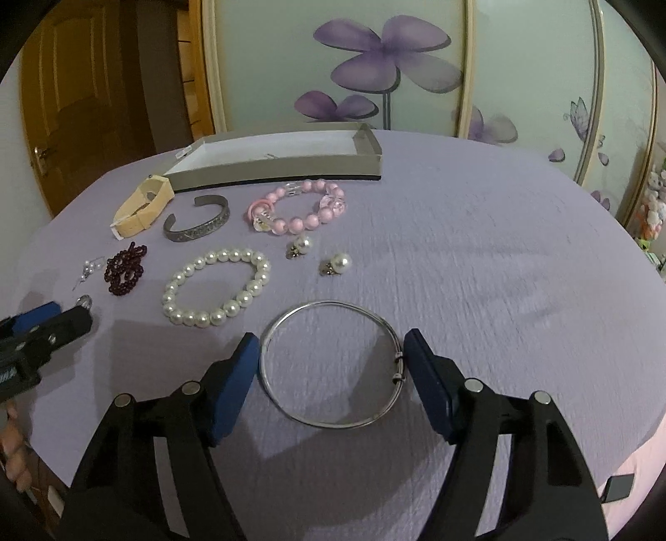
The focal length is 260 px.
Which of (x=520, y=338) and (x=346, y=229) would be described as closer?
(x=520, y=338)

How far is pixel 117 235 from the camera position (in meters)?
0.20

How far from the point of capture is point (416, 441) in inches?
3.42

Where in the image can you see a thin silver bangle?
[333, 362]

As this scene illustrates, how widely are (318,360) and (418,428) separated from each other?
57 millimetres

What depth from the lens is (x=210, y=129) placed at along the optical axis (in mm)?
695

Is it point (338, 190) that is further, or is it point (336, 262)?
point (338, 190)

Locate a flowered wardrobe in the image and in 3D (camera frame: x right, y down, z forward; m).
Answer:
[375,63], at (0.129, -0.628, 0.582)

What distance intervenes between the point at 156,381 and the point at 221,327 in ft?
0.17

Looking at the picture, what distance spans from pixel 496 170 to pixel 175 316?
0.43 meters

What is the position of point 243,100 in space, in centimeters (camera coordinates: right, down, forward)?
(-28.6, -54.5, 65.9)

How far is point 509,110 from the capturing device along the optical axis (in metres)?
0.65

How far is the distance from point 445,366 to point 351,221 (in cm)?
14.3

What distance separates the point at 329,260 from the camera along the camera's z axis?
0.556ft

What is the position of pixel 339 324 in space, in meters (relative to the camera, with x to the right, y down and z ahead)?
(0.004, 0.028, 0.133)

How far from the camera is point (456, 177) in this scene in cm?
27.8

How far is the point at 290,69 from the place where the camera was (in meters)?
0.60

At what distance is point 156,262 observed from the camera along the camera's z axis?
17.3 centimetres

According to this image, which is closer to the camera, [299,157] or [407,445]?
[407,445]
